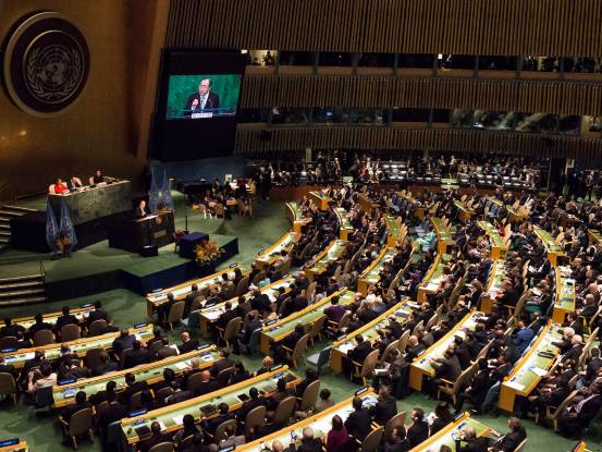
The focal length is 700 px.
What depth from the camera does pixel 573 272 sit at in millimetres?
17876

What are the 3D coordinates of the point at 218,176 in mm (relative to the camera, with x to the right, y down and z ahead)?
(-3547, -2102, 29969)

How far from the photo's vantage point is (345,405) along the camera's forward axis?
1106 cm

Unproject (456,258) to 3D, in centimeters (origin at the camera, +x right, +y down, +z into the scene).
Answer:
(438, 92, 1949)

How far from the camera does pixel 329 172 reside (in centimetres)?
3029

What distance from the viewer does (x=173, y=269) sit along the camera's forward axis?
19279 mm

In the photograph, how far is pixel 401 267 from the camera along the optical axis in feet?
60.8

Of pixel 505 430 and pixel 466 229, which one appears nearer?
pixel 505 430

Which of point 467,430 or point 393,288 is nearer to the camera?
point 467,430

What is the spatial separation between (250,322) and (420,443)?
569 centimetres

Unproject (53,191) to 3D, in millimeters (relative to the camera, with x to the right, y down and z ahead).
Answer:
(-6981, -985, 19834)

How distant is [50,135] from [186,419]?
15692mm

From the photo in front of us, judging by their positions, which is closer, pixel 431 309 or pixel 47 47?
pixel 431 309

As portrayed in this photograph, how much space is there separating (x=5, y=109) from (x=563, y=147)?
22034 millimetres

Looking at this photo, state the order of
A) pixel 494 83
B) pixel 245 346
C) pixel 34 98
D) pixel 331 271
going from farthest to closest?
pixel 494 83
pixel 34 98
pixel 331 271
pixel 245 346

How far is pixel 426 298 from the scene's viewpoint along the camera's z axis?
17128 mm

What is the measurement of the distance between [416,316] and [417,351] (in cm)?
155

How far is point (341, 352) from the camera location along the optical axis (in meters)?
13.8

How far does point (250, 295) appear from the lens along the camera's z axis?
16.4m

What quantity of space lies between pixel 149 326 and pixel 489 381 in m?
6.91

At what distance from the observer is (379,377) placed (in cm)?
1282

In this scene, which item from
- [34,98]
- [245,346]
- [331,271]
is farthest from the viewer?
[34,98]

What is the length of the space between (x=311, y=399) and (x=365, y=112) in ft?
70.8
